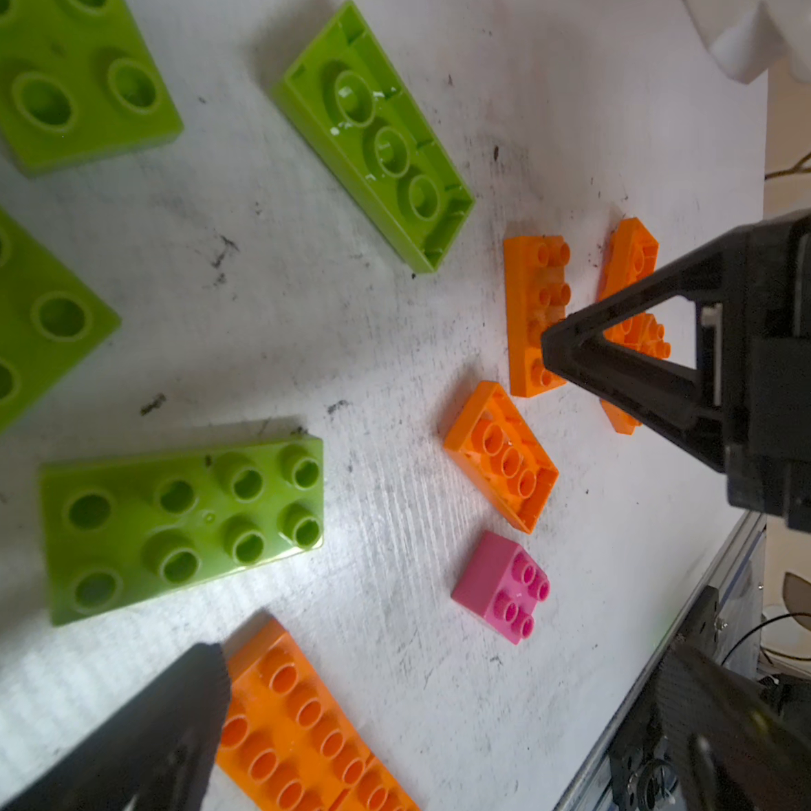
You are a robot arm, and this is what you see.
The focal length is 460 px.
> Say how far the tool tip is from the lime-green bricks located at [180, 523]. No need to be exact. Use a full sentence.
The distance from the fingertips to the lime-green bricks located at [180, 523] is 7 centimeters.
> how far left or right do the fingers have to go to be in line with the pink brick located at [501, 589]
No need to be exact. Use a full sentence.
The TCP must translate sideways to align with the pink brick located at [501, 589], by 2 centimeters to the right.
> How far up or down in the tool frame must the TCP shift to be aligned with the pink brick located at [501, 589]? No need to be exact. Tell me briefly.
Move 6 centimeters down.
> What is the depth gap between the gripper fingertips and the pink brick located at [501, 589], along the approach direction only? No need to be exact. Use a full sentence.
Depth-wise, along the approach, the pink brick located at [501, 589] lies in front of the fingers by 7 centimeters.
